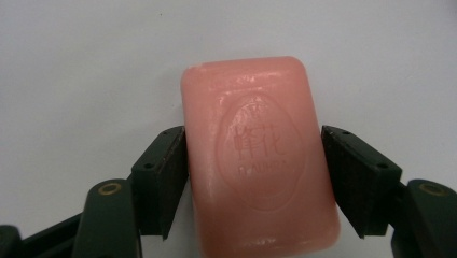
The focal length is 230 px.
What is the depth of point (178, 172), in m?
0.08
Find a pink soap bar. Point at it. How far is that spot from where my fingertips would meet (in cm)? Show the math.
Where the fingertips would meet: pixel (248, 144), depth ≈ 11.4 cm
Pink soap bar: pixel (265, 206), depth ≈ 7.9 cm
Forward = object depth - fingertip depth = 7.9 - 11.4 = -3.5 cm
Right of the fingertips ≈ 0.3 cm
Down from the fingertips ≈ 1.9 cm
Straight-line distance = √(forward² + right² + down²) = √((-3.5)² + 0.3² + 1.9²) = 4.0 cm
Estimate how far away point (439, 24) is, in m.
0.14
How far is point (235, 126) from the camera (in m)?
0.08
